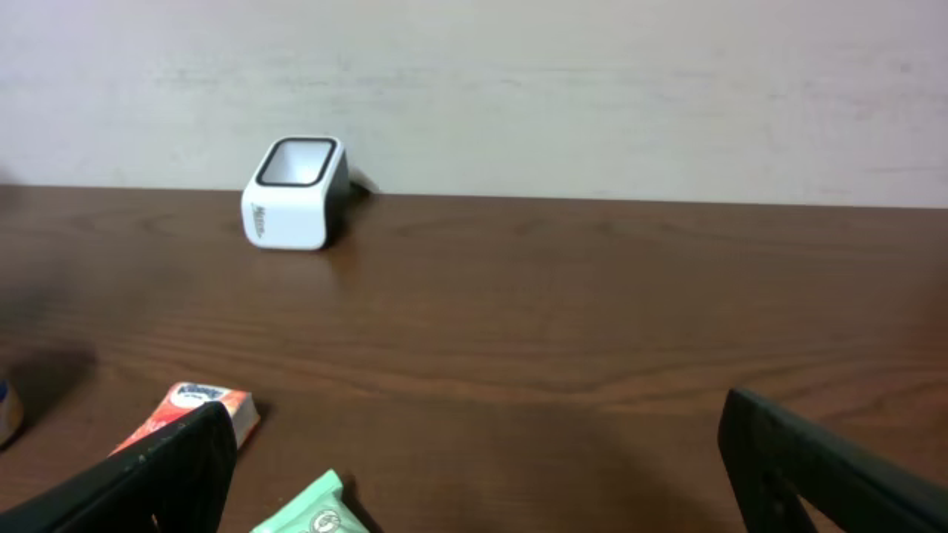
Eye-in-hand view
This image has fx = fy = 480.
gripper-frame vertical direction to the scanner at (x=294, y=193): down
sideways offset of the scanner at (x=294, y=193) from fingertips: 18 cm to the left
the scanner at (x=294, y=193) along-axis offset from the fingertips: 39 cm
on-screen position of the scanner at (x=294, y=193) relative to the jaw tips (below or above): above
